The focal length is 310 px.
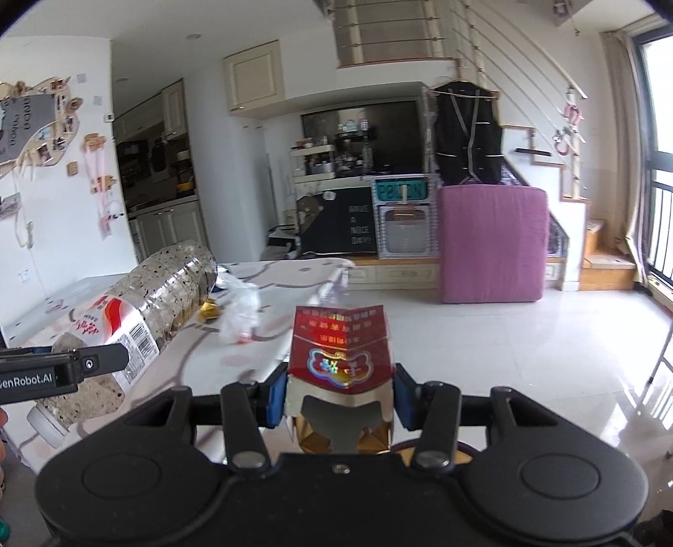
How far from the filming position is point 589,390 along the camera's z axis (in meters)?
1.064

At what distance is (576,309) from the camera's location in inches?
65.84

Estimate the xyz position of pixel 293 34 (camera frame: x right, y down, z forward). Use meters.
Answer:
(-0.348, -1.776, 1.599)

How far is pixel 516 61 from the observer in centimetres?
138.4

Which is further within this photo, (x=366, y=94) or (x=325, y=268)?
(x=366, y=94)

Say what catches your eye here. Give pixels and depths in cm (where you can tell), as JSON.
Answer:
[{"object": "red box", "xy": [340, 358]}, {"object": "floor", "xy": [505, 337], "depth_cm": 156.7}]

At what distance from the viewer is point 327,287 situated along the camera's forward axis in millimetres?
569

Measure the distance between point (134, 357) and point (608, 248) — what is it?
9.933 ft

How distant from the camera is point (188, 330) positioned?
48.1 centimetres

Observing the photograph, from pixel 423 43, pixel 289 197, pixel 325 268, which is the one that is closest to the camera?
pixel 325 268

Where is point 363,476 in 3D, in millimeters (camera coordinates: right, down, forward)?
(4, 36, 53)

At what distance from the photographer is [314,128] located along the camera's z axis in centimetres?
230.8

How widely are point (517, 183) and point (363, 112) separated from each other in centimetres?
127.3

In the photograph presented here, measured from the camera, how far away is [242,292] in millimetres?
473

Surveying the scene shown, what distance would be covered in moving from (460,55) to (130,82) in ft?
8.045

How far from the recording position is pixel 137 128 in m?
2.236

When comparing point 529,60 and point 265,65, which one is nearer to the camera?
point 529,60

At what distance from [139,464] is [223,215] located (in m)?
2.552
